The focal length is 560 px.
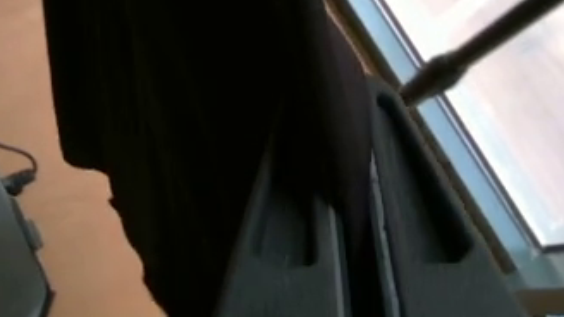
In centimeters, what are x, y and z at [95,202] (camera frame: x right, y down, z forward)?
(-39.2, 8.9, 116.3)

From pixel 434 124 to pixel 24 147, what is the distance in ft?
3.06

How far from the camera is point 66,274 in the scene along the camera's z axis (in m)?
1.11

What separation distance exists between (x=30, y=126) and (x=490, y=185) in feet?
3.51

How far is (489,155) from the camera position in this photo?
1342 millimetres

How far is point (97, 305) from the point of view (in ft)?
3.67

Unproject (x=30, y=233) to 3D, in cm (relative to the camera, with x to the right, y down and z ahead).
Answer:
(-41.7, 12.2, 92.4)

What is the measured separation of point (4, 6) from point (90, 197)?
462 mm

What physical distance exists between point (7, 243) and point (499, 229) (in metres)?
1.07

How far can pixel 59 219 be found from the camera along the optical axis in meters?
1.13

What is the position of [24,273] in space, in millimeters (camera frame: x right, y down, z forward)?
(-400, 175, 873)

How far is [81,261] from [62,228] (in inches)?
3.00

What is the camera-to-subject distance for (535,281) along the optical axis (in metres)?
1.21

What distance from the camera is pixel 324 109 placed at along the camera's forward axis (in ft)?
0.32

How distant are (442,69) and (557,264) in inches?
35.54

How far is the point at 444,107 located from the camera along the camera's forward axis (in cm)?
137.0

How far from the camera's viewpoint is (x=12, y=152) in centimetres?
111.6

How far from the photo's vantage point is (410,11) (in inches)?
51.15
